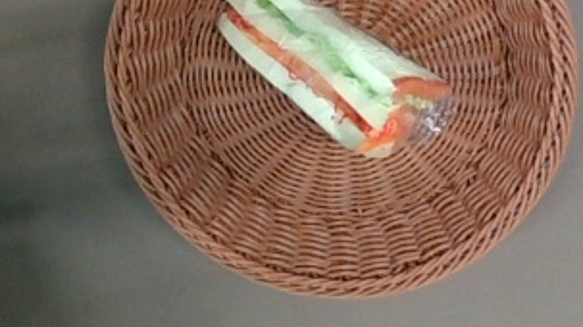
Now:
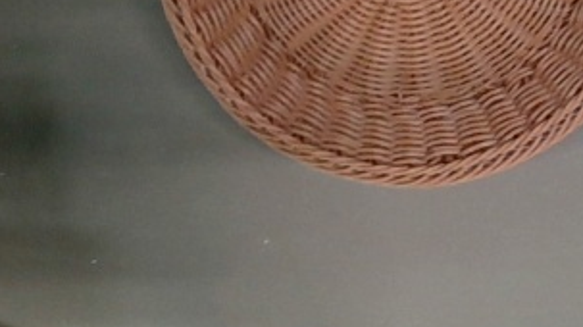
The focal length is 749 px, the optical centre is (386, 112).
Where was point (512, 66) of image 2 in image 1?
[457, 169]
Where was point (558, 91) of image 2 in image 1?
[500, 190]
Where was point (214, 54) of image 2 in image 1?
[184, 205]
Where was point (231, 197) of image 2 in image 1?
[222, 320]
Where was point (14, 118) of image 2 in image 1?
[10, 280]
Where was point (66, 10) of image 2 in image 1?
[44, 178]
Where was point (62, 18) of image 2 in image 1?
[42, 185]
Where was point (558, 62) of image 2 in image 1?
[497, 162]
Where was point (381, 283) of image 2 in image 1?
out of view
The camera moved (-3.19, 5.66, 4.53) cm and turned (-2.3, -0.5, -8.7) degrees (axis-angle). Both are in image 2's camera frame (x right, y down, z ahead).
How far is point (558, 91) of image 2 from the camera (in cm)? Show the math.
In image 1: (500, 190)
Lens distortion: small
With the camera's turn undone = (500, 190) rotated by (2.3, 0.5, 8.7) degrees = (495, 177)
Shift in y = 177 - 91 = 86 px
Pixels from centre = 177 - 112 = 65 px
Depth = (focal length · move down - pixels from centre · move ahead) / shift = (749 · 5.66 - 65 · 4.53) / 86 = (4239.34 - 294.45) / 86 = 3944.89 / 86 = 45.9 cm
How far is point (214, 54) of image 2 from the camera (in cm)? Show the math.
In image 1: (184, 205)
Lens distortion: small
With the camera's turn undone = (184, 205) rotated by (2.3, 0.5, 8.7) degrees = (182, 144)
Shift in y = 144 - 54 = 90 px
Pixels from centre = 144 - 112 = 32 px
Depth = (focal length · move down - pixels from centre · move ahead) / shift = (749 · 5.66 - 32 · 4.53) / 90 = (4239.34 - 144.96) / 90 = 4094.38 / 90 = 45.5 cm
